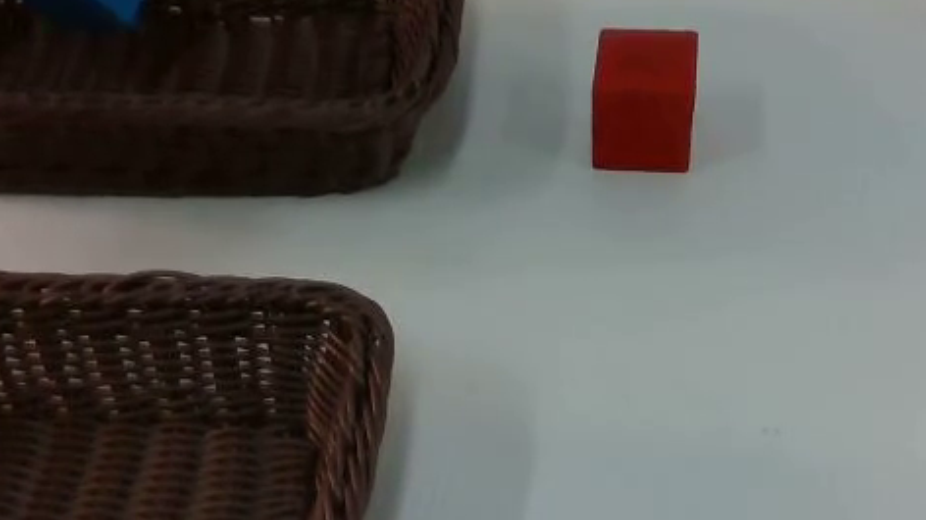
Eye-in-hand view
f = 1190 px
Sweeping sideways from the photo's centre, which direction gets you to the red cube @ [648, 67] before you hit the edge, right or left?
Options: right | left
Answer:
right
After flipping this image so top swaps with bottom, is the red cube @ [648, 67] on the left or right?
Options: right | left
Answer:
right
